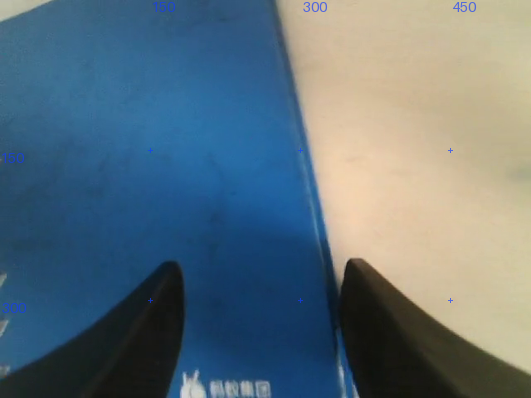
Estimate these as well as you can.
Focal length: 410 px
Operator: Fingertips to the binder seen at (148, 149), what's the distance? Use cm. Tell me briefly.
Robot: 7.1 cm away.
